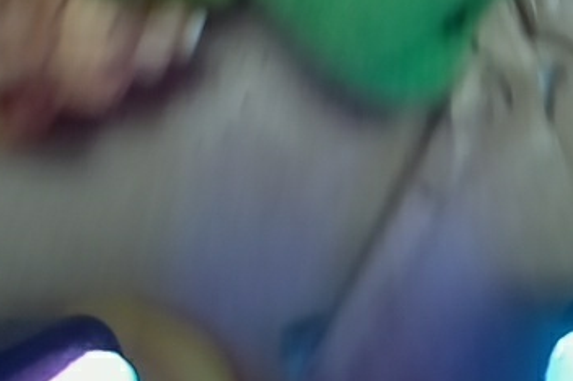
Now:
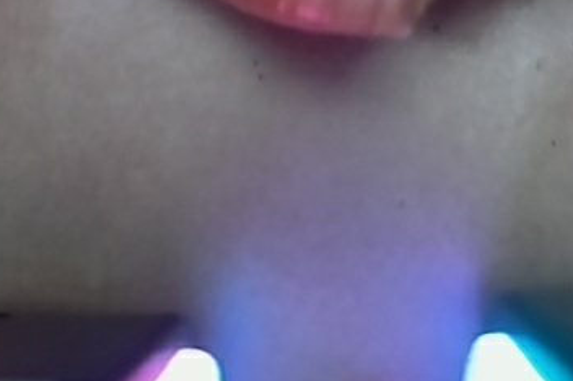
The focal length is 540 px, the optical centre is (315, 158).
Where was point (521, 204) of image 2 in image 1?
[195, 253]
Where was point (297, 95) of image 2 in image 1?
[14, 177]
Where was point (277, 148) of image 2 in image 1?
[4, 219]
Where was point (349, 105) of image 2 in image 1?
[55, 183]
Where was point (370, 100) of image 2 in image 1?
[71, 178]
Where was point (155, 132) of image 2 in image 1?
out of view
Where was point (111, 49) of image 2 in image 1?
out of view
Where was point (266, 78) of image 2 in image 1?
out of view
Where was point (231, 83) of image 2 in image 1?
out of view
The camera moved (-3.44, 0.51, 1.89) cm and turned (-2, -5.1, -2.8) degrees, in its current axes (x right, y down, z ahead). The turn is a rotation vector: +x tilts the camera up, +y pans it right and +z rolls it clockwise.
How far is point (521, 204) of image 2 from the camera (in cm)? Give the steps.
In image 1: (195, 253)
Lens distortion: small
With the camera's turn undone = (195, 253) rotated by (2, 5.1, 2.8) degrees = (241, 228)
Disparity in x = 241 - 521 = -280 px
Pixels from centre = 241 - 315 = -74 px
Depth = (focal length × move right - pixels from centre × move ahead) / disparity = (540 × (-3.44) - (-74) × 1.89) / (-280) = (-1857.6 - (-139.86)) / (-280) = -1717.74 / (-280) = 6.1 cm
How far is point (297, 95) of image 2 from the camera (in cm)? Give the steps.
In image 1: (14, 177)
Lens distortion: too large to triangulate
Depth ≈ 6.1 cm
